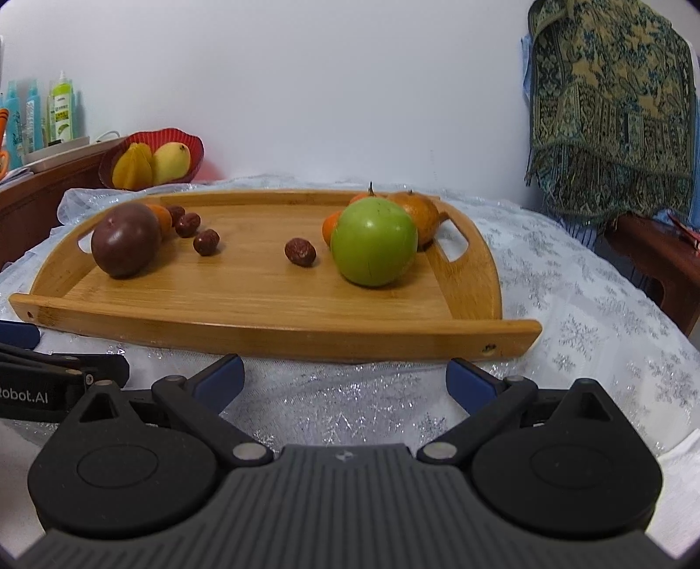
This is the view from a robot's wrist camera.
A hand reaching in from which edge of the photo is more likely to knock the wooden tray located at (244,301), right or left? Left
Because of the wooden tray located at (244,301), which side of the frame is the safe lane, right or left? Right
